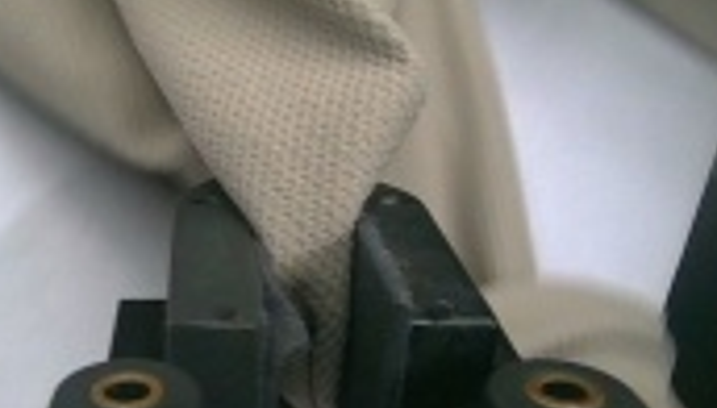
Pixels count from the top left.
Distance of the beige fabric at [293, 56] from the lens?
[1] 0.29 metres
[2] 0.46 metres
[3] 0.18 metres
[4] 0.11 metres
4
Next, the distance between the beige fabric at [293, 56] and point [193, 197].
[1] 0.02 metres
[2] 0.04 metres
1
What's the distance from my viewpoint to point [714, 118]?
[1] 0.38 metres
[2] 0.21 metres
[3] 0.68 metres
2
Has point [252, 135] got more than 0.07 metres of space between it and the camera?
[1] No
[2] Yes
2
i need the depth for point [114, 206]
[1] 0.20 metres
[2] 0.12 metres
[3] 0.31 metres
2
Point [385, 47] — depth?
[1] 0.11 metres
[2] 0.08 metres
1
